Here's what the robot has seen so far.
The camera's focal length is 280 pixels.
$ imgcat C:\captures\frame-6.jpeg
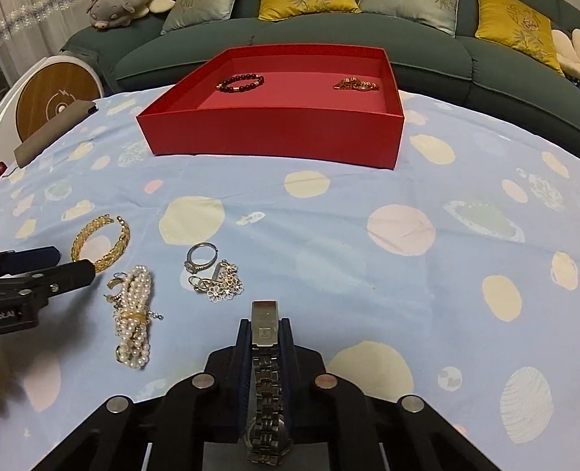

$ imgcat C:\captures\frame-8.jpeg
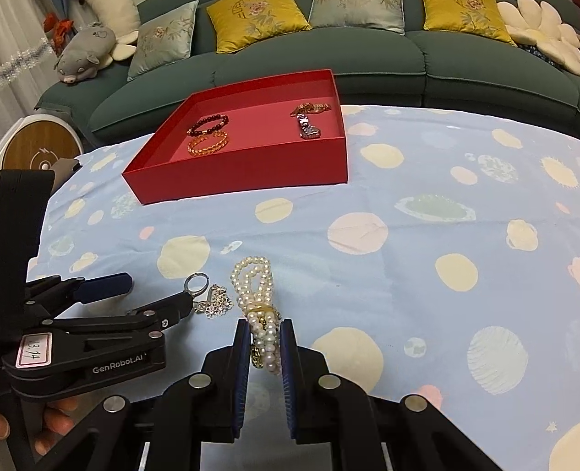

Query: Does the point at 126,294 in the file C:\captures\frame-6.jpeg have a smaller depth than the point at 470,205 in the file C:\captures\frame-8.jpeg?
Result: Yes.
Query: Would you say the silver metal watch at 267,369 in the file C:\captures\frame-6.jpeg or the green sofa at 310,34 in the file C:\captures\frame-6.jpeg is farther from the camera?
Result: The green sofa.
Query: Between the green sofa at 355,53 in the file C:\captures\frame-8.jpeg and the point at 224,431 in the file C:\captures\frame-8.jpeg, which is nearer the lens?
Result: The point at 224,431 in the file C:\captures\frame-8.jpeg.
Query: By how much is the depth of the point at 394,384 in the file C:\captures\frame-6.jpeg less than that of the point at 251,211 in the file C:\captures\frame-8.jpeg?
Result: 5.5 inches.
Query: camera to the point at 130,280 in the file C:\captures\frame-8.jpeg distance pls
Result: Around 8.4 inches.
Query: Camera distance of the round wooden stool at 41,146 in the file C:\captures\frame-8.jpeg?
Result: Around 32.2 inches.
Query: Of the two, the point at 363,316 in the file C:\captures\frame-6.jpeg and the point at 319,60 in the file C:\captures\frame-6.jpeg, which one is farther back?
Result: The point at 319,60 in the file C:\captures\frame-6.jpeg.
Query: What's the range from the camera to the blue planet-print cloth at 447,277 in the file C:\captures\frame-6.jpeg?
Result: Around 6.0 inches.
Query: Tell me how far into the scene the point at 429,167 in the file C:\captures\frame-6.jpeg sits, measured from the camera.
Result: Around 8.6 inches.
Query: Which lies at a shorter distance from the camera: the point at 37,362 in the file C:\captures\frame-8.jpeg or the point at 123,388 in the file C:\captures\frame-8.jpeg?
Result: The point at 37,362 in the file C:\captures\frame-8.jpeg.
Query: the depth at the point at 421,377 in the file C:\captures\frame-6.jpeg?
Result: Around 4.6 inches.
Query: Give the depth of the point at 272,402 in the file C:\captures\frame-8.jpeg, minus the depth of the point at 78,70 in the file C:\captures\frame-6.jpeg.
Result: -26.1 inches.
